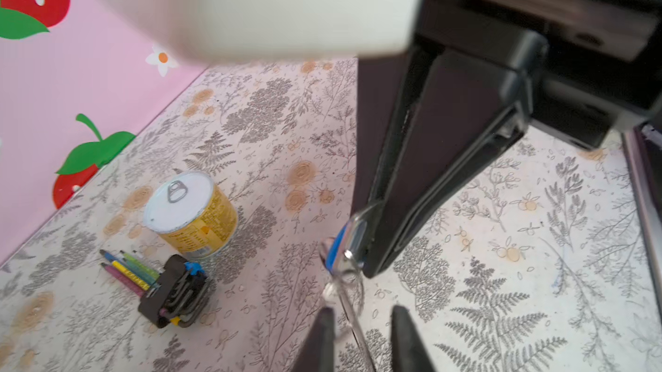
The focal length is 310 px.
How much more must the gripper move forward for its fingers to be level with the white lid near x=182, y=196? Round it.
approximately 22 centimeters
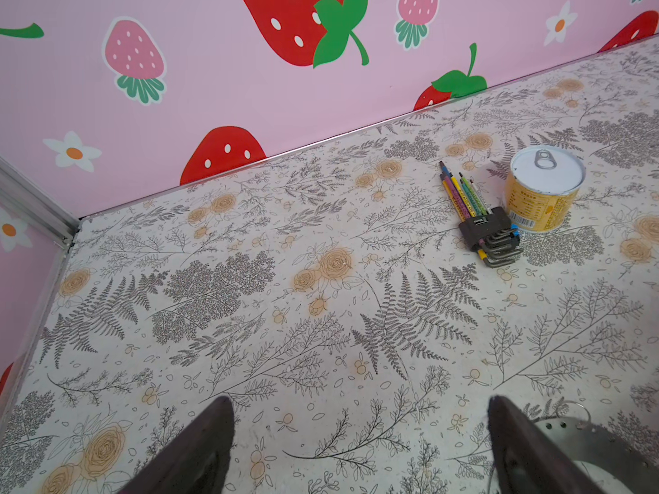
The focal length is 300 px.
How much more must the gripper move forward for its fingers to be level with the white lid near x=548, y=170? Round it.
approximately 27 centimeters
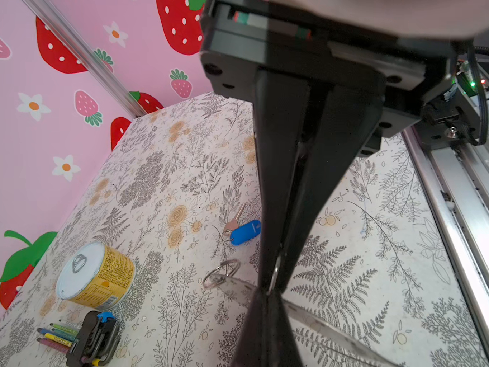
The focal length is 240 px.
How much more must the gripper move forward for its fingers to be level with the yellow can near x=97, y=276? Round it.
approximately 16 centimeters
